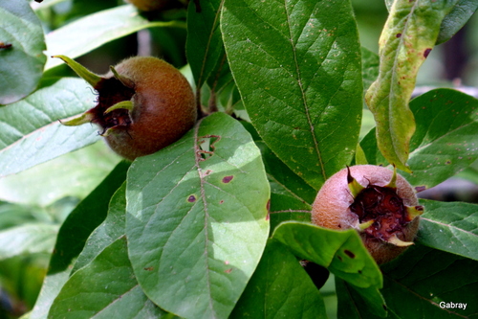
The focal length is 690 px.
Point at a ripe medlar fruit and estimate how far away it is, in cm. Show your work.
Position in the image: (139, 104)
Edge pixels: (57, 56), (196, 116)
Span in the image = sqrt((196 - 57)**2 + (116 - 56)**2) = 151 px
True span ~ 4.6 cm
Distance from the camera = focal length * true span / span in the image = 690 * 4.6 / 151 = 21.0 cm
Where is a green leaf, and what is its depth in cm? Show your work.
Position in the image: (97, 32)
Edge pixels: (48, 47), (180, 22)
Span in the image = sqrt((180 - 48)**2 + (47 - 22)**2) = 134 px
True span ~ 5.2 cm
Distance from the camera = focal length * true span / span in the image = 690 * 5.2 / 134 = 26.8 cm
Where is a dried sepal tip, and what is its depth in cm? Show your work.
Position in the image: (81, 71)
Edge pixels: (52, 56), (97, 82)
Span in the image = sqrt((97 - 52)**2 + (82 - 56)**2) = 52 px
True span ~ 1.6 cm
Distance from the camera = focal length * true span / span in the image = 690 * 1.6 / 52 = 21.2 cm
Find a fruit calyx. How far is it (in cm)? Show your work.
Position in the image: (106, 99)
Edge pixels: (64, 56), (126, 128)
Span in the image = sqrt((126 - 64)**2 + (128 - 56)**2) = 95 px
True span ~ 2.9 cm
Distance from the camera = focal length * true span / span in the image = 690 * 2.9 / 95 = 21.1 cm
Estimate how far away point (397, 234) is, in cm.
18.3
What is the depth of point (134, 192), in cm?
19.3
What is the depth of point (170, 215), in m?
0.187
